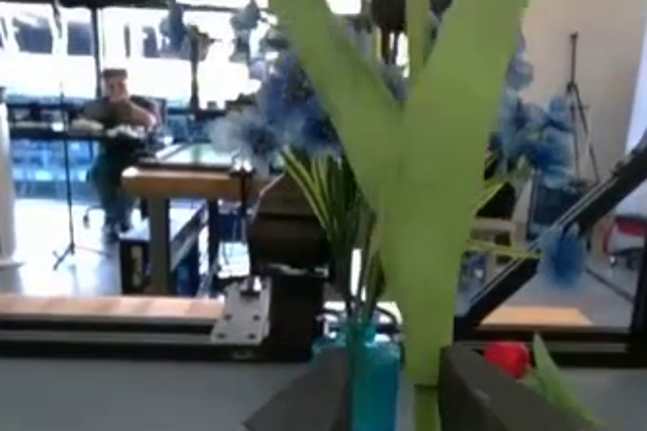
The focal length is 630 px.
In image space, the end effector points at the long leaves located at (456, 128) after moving up.
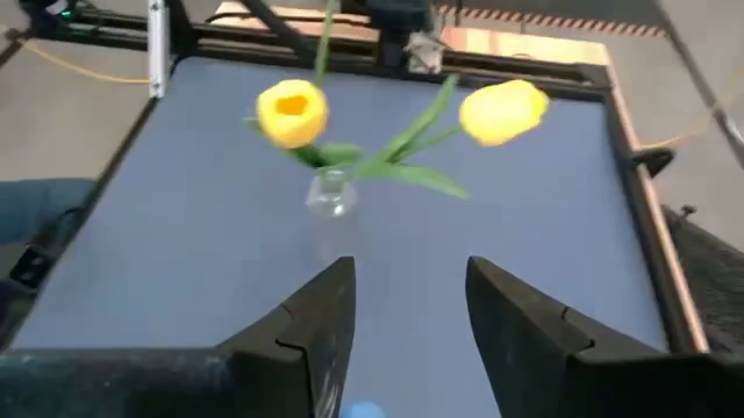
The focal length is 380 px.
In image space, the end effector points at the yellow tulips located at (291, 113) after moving up.
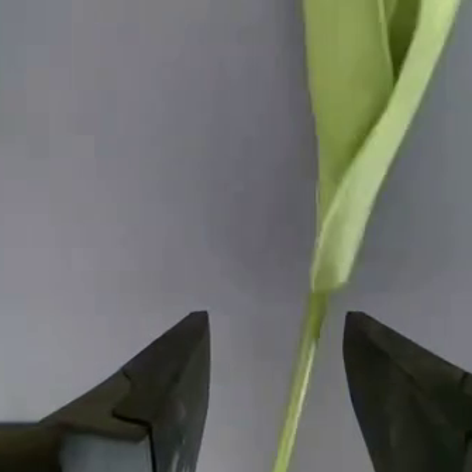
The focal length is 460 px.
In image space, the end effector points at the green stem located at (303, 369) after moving down.
